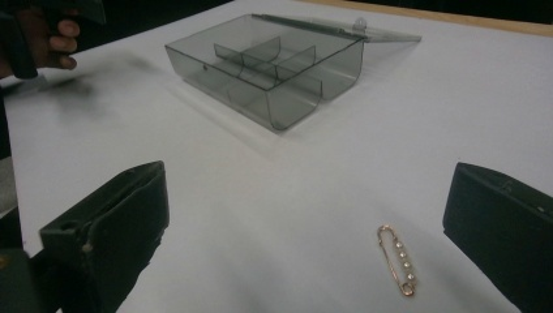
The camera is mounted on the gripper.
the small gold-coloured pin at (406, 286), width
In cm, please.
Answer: 1.2 cm
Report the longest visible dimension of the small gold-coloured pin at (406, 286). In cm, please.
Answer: 3.9 cm
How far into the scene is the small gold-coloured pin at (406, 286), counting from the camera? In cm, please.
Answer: 14.1 cm
